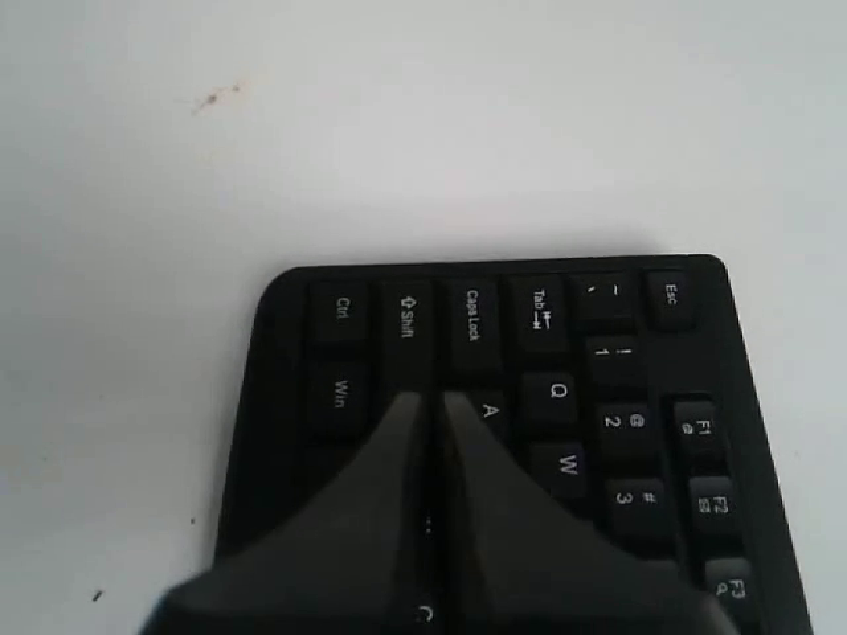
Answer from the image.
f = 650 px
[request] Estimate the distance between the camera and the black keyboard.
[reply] About 17.8 centimeters
